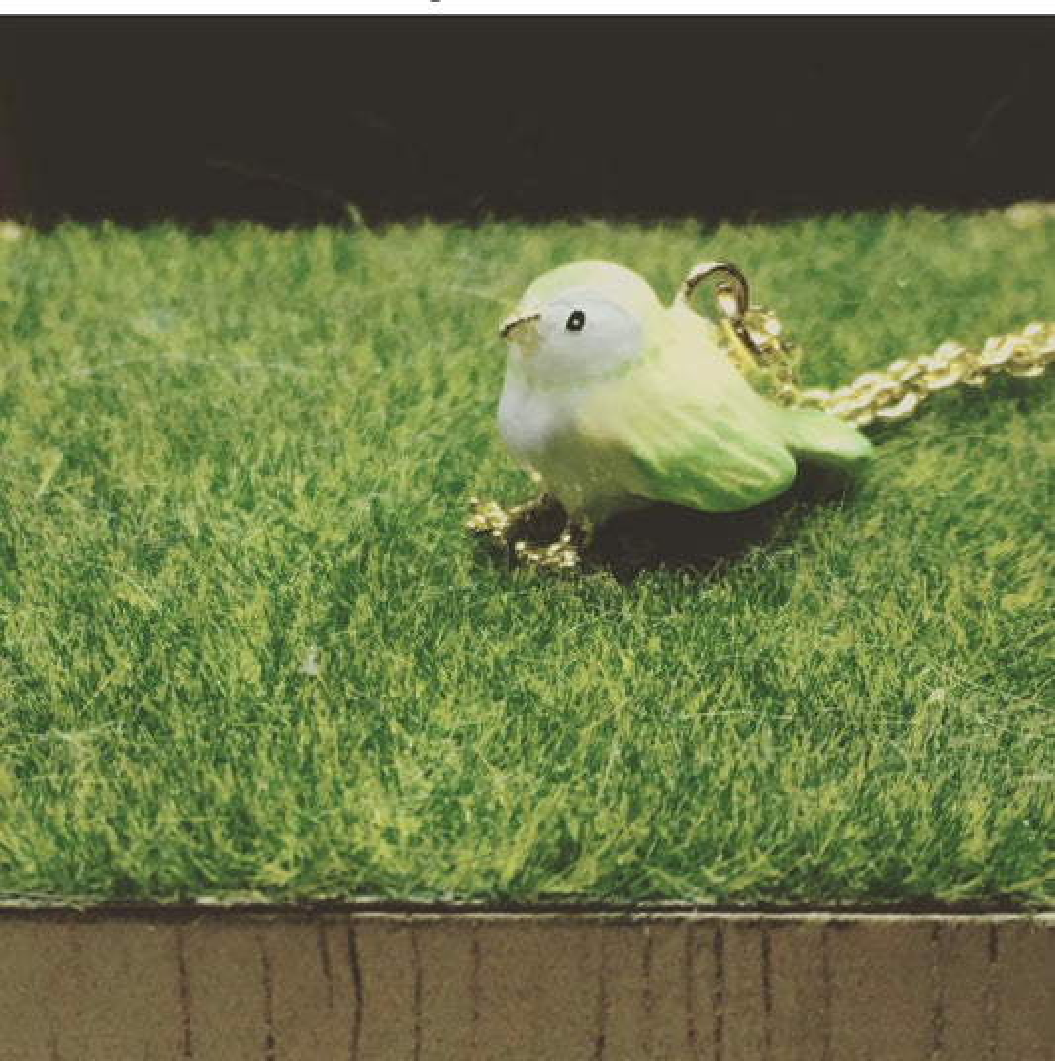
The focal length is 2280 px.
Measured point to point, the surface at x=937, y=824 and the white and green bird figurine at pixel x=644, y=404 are 28 mm apart.
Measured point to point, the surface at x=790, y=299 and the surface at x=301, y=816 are 84 mm apart.
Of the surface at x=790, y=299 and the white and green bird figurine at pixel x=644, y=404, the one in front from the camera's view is the white and green bird figurine at pixel x=644, y=404.
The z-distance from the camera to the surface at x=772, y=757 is 116 mm.
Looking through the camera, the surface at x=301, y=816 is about 112 mm away.
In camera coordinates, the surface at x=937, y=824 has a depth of 112 mm.
